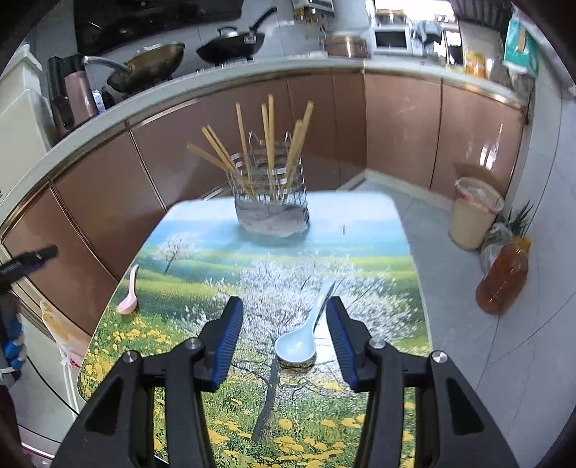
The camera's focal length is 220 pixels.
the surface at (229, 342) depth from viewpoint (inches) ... 3.5
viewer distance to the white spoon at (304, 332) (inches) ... 10.8
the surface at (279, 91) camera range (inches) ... 26.1
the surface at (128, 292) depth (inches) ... 14.7
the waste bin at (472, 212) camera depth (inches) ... 27.8
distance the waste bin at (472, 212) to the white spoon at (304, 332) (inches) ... 37.3
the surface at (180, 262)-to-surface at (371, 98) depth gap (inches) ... 22.2
